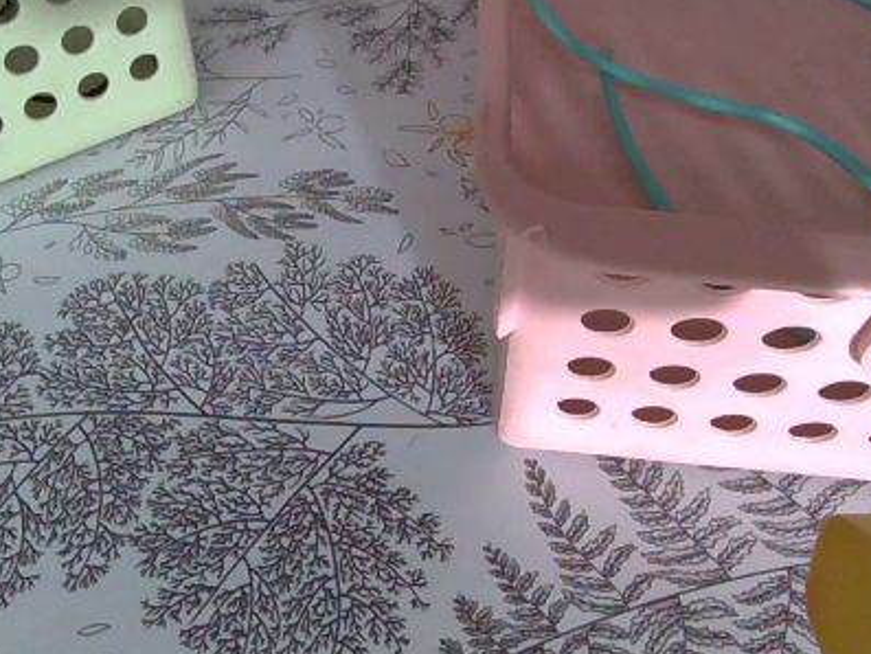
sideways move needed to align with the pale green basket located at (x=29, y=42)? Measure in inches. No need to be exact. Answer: left 3 inches
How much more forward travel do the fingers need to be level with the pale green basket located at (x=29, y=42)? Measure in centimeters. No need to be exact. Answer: 14 centimeters
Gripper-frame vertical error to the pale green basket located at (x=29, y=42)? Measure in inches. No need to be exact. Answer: up 1 inch
